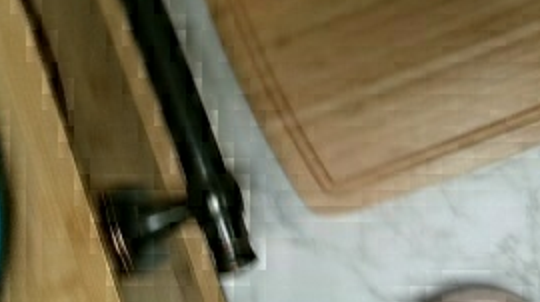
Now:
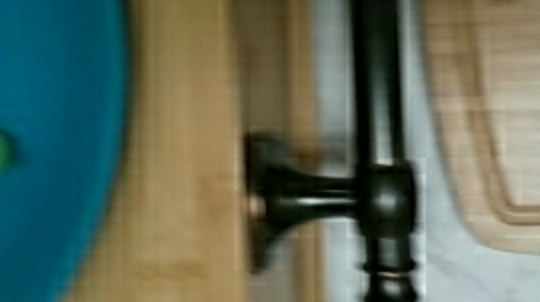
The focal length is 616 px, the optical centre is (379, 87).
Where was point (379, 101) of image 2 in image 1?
[189, 135]
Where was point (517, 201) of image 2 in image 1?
[337, 178]
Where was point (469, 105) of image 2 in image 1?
[284, 121]
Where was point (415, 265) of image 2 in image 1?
[246, 236]
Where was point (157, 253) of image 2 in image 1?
[55, 275]
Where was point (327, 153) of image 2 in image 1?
hidden
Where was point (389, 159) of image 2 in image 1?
[207, 171]
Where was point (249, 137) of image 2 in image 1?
[104, 186]
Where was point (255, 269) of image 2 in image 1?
[127, 268]
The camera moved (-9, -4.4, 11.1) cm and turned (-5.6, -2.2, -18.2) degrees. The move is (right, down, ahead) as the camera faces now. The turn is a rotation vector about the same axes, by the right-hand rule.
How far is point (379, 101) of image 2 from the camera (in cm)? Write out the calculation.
In image 1: (189, 135)
Lens distortion: small
Corrected for the turn = (189, 135) rotated by (5.6, 2.2, 18.2) degrees = (218, 18)
Shift in x = 218 - 379 = -161 px
Pixels from centre = 218 - 379 = -161 px
Depth = (focal length * move right - pixels from centre * move ahead) / shift = (616 * (-9) - (-161) * 11.1) / (-161) = (-5544 - (-1787.1)) / (-161) = -3756.9 / (-161) = 23.3 cm
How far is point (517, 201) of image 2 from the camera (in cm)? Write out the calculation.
In image 1: (337, 178)
Lens distortion: small
Corrected for the turn = (337, 178) rotated by (5.6, 2.2, 18.2) degrees = (344, 104)
Shift in x = 344 - 517 = -173 px
Pixels from centre = 344 - 379 = -35 px
Depth = (focal length * move right - pixels from centre * move ahead) / shift = (616 * (-9) - (-35) * 11.1) / (-173) = (-5544 - (-388.5)) / (-173) = -5155.5 / (-173) = 29.8 cm
